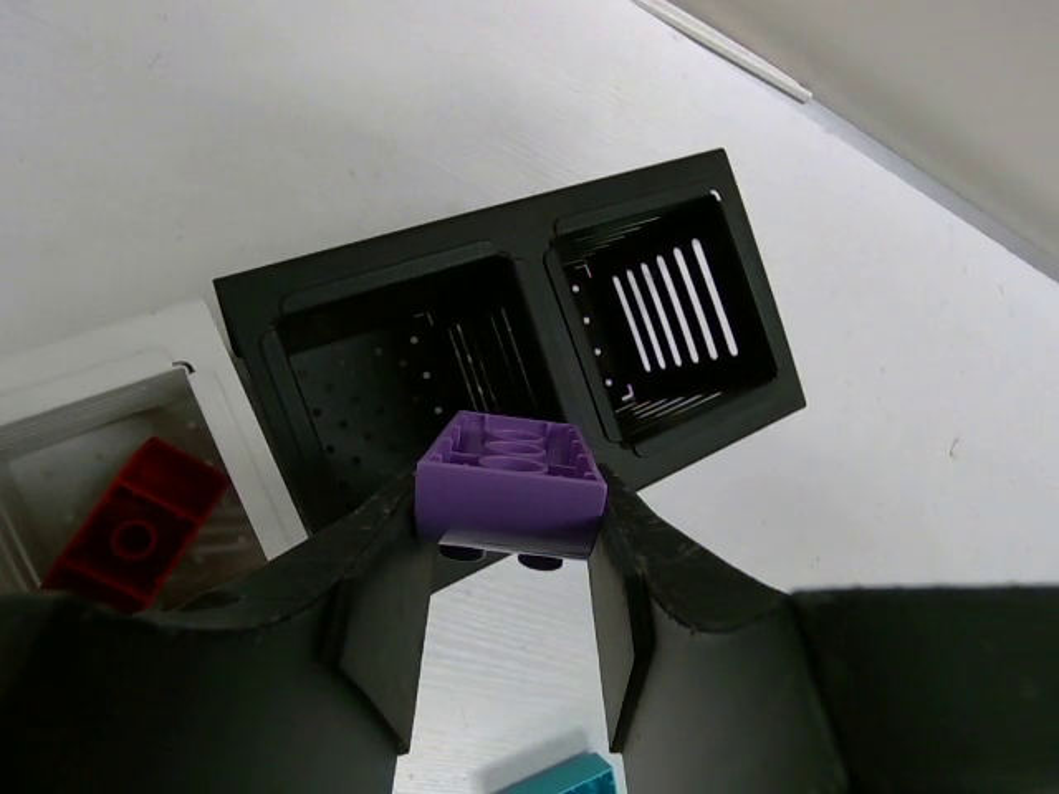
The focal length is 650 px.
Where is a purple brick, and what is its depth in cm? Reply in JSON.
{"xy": [505, 483], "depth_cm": 11.6}
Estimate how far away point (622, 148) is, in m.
0.384
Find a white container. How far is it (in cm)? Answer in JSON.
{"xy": [83, 397], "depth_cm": 16.1}
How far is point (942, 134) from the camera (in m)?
0.476
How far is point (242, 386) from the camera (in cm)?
17.7
